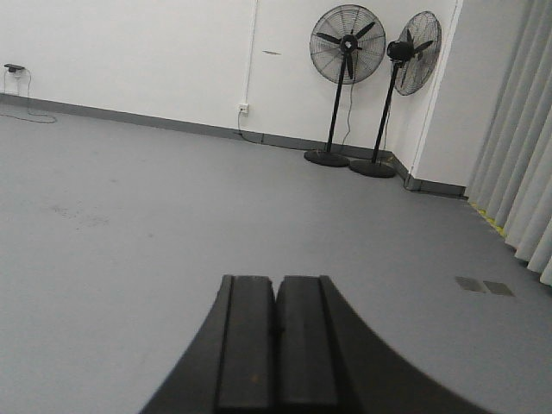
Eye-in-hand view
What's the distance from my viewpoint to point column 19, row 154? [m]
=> 2.78 metres
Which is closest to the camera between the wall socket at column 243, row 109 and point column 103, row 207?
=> point column 103, row 207
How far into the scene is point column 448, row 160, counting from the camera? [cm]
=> 308 centimetres
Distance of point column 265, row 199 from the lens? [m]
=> 2.63 metres
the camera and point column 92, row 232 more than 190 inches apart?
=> no
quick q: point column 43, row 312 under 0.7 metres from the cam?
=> no
